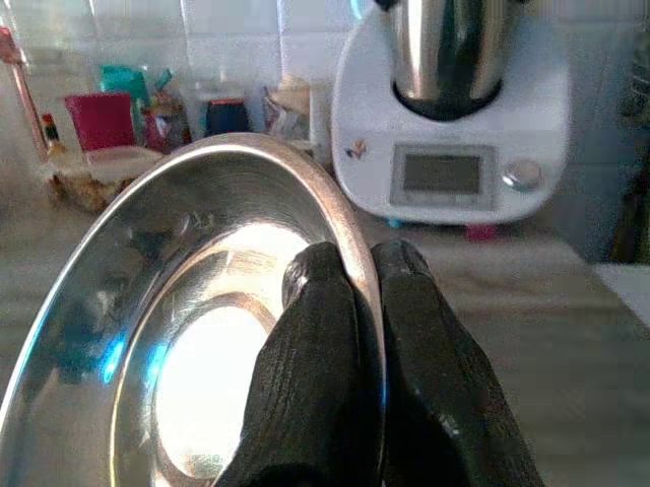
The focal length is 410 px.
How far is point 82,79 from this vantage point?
28.63 inches

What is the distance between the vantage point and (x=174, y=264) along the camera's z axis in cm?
17.0

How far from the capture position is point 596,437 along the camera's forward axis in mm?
200

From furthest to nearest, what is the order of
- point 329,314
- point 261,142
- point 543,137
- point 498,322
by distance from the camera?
point 543,137 > point 498,322 > point 261,142 > point 329,314

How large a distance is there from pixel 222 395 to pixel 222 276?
0.04 meters

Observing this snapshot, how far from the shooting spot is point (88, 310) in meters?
0.16

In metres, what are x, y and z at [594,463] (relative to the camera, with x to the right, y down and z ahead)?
(0.124, 0.103, 0.189)

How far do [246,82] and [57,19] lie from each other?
331 millimetres

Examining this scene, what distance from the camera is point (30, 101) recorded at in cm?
52.9

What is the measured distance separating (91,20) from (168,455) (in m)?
0.78

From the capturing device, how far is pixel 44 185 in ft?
1.70

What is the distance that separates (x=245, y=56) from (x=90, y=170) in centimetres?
32.1

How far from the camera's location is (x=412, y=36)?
1.514ft

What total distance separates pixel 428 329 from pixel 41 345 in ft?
0.52

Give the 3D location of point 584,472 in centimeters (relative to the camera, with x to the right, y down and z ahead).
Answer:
(11.7, 10.5, 18.5)

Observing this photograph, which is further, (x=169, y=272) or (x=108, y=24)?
(x=108, y=24)

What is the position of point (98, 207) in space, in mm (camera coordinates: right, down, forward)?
(-317, -45, 569)

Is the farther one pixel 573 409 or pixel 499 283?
pixel 499 283

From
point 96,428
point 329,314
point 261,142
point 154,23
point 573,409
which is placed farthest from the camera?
point 154,23

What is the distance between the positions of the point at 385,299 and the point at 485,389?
0.88 inches

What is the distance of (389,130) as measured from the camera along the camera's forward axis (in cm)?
50.3

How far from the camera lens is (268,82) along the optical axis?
2.319 feet
